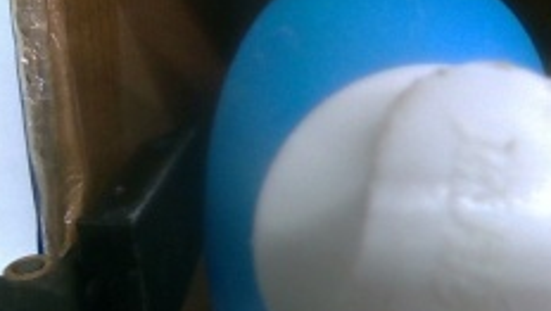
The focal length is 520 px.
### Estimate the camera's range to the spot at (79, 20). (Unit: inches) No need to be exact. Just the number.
3

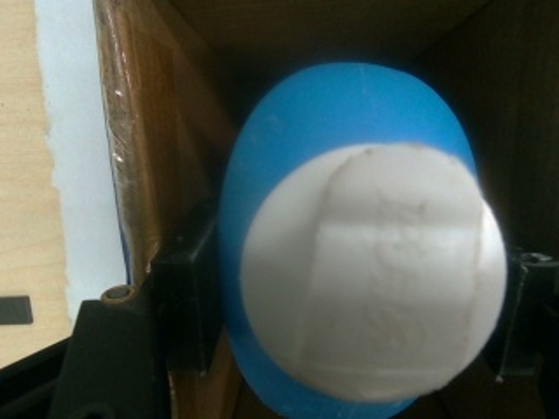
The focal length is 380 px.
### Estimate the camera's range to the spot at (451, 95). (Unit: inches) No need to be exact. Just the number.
5

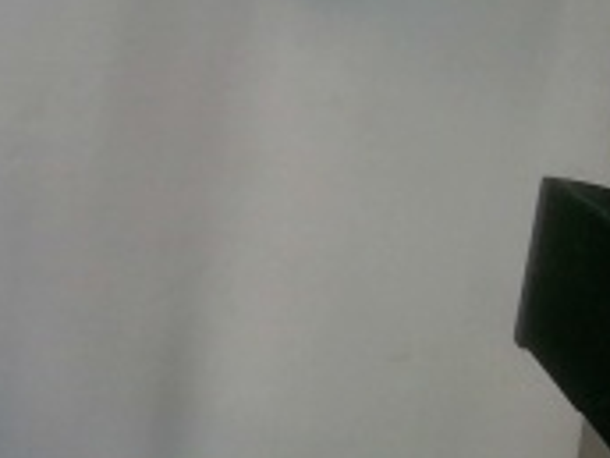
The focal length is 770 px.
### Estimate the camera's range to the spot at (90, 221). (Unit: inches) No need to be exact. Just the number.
9

